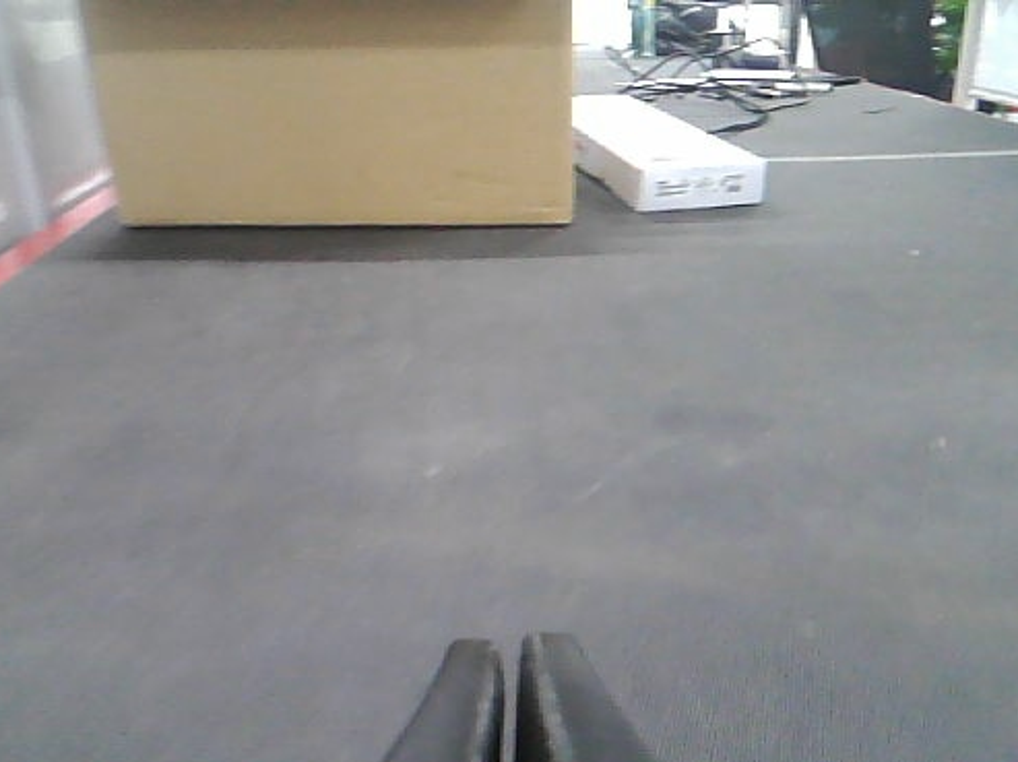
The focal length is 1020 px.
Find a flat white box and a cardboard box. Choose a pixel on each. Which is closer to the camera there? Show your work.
Flat white box: at (676, 160), depth ≈ 109.7 cm
Cardboard box: at (333, 127), depth ≈ 98.3 cm
Comparison: 98.3 < 109.7
Closer: cardboard box
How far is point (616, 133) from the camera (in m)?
1.24
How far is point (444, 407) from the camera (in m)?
0.61
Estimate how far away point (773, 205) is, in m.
1.10
